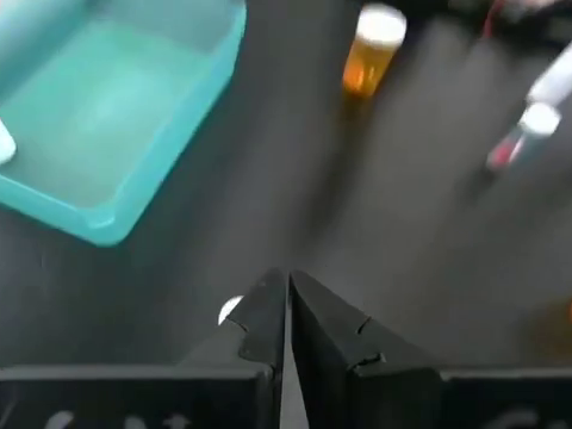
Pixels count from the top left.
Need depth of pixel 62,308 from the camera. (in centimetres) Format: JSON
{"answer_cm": 25.4}
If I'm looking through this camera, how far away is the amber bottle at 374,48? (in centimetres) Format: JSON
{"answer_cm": 36.9}
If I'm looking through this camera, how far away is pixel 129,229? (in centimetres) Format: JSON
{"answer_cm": 28.8}
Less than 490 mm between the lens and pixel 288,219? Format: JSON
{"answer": true}
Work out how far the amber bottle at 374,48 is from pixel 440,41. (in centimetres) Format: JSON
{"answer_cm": 16.1}
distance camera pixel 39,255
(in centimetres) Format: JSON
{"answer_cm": 26.9}
